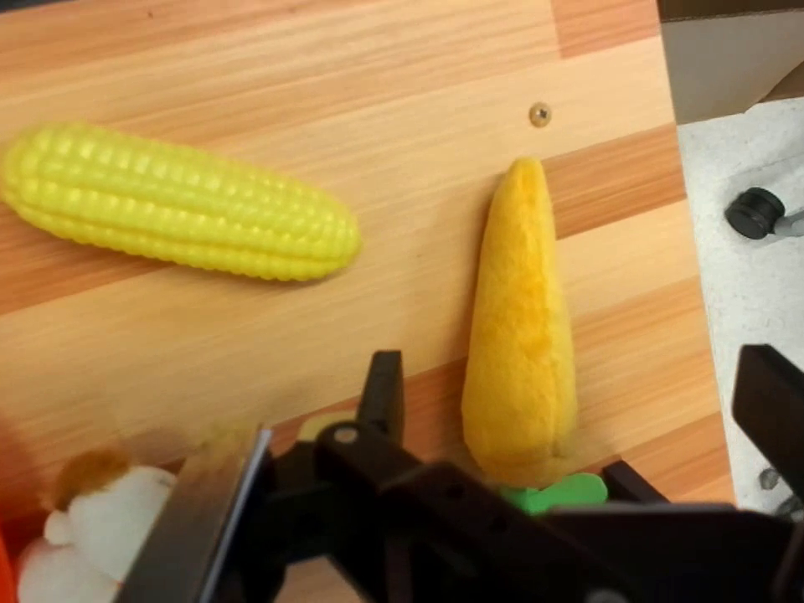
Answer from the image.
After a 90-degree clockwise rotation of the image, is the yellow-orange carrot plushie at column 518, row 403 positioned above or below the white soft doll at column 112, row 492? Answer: Below
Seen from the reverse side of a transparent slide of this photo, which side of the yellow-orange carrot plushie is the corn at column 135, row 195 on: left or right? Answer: Right
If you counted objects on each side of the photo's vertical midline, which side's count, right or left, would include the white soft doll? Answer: Left
